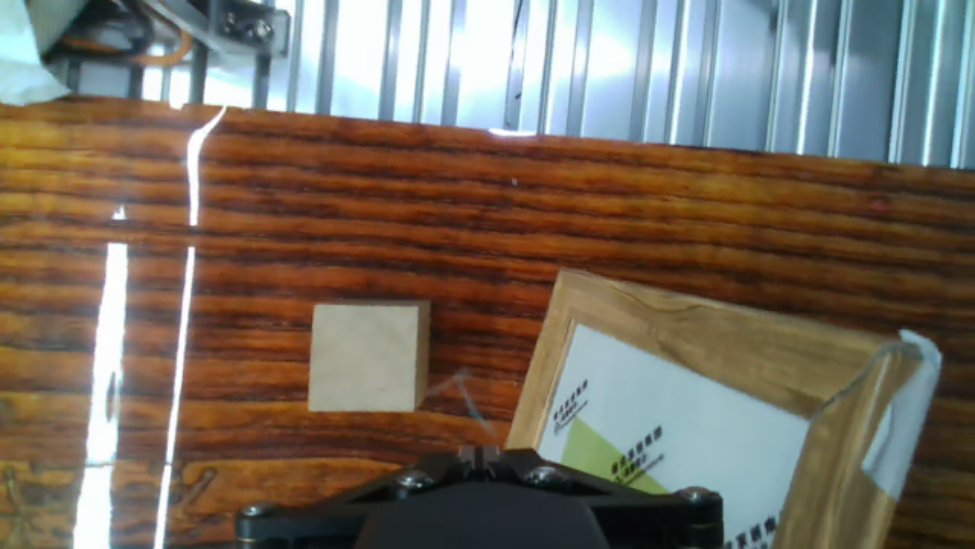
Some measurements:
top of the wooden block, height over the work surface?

~6.0 cm

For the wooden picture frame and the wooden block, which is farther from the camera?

the wooden block

